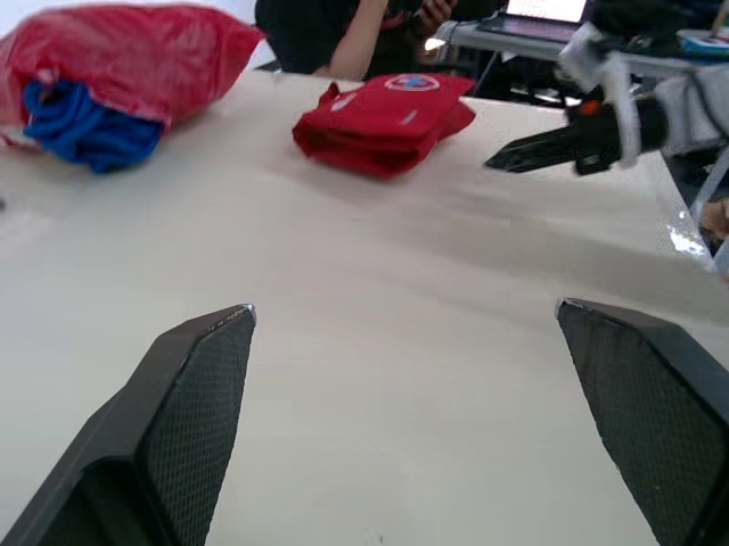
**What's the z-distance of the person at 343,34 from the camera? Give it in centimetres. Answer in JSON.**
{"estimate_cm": 89.0}

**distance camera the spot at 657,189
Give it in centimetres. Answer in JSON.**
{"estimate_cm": 47.8}

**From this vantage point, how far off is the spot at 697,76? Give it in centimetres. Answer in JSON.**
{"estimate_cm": 34.7}

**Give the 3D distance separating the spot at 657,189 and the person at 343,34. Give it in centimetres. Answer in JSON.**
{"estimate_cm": 66.9}

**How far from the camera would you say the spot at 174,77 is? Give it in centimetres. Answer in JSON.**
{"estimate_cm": 49.9}

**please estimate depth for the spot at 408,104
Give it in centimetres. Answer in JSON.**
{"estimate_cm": 48.6}

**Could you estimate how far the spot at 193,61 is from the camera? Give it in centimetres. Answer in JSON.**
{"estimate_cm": 52.2}

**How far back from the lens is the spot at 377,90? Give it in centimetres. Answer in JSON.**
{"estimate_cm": 51.4}

